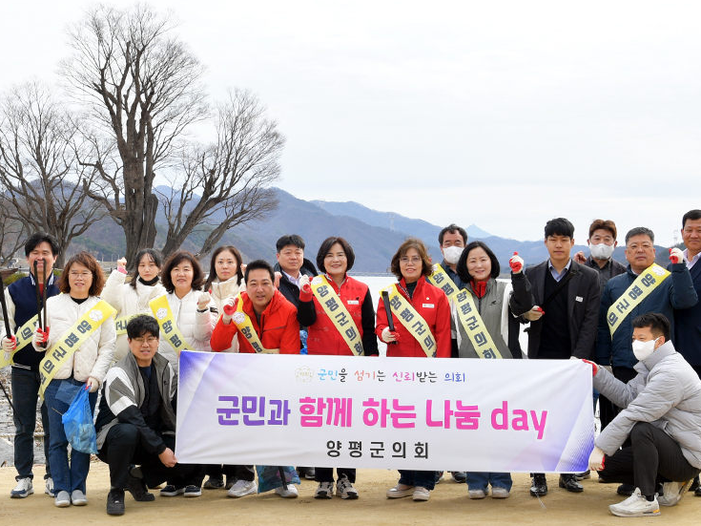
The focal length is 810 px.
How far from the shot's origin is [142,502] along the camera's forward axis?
6087 mm

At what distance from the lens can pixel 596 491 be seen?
21.5 feet

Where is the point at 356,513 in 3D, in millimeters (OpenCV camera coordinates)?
(31, 1720, 5760)

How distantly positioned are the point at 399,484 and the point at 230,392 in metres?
1.49

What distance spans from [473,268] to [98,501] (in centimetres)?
334

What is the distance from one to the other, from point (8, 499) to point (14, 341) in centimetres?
122

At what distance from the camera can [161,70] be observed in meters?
36.1

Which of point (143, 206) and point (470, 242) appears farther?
point (143, 206)

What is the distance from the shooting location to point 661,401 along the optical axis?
5536mm

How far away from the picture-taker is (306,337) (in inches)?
257

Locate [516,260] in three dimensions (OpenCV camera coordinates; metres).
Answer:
(1.13, -0.03, 5.64)

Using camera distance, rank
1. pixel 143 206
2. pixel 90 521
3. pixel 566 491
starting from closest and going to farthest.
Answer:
pixel 90 521
pixel 566 491
pixel 143 206

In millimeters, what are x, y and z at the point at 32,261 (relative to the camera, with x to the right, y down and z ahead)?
(-2530, -15, 6344)

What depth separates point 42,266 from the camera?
20.9ft

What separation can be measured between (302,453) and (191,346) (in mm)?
1206

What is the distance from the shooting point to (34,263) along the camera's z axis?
20.9 feet

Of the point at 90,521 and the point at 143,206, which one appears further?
the point at 143,206

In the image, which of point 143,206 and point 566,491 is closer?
point 566,491

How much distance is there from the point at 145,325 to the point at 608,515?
136 inches

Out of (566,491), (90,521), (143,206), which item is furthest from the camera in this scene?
(143,206)

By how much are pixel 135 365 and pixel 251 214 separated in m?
32.9

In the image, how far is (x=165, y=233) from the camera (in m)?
43.0

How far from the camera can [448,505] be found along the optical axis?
6.01 m
